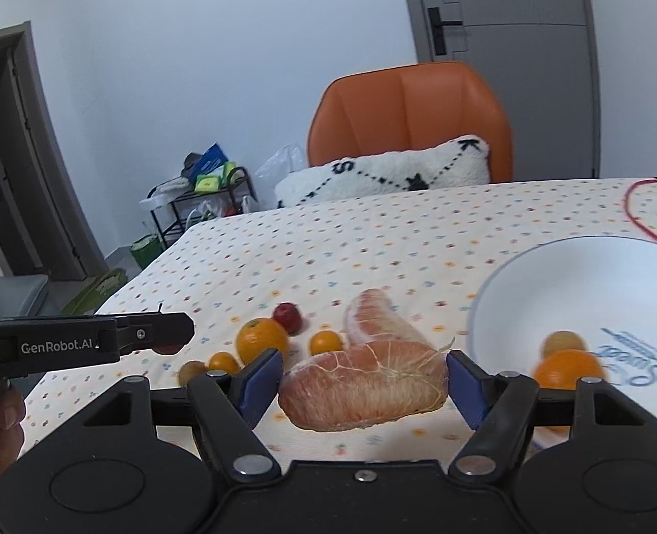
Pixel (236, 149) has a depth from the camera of 81 inches.
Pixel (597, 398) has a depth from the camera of 3 inches.
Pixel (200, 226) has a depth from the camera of 23 inches.
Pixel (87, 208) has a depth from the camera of 96 inches.
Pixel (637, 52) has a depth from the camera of 35 inches.
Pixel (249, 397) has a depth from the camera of 4 inches.
